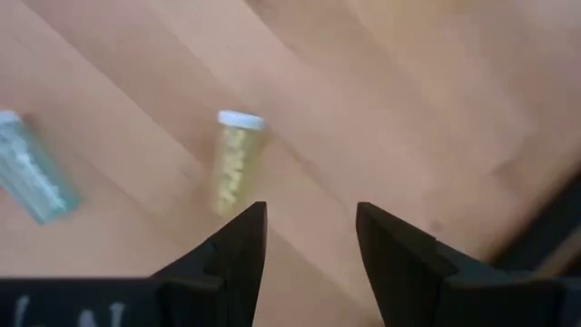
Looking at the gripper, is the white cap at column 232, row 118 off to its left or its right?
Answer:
left
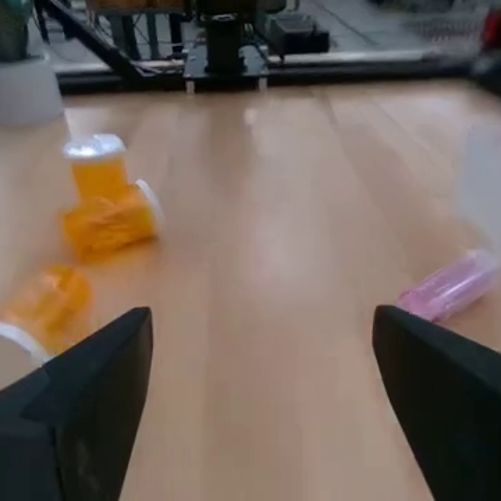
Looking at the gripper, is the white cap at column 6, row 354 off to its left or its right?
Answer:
left
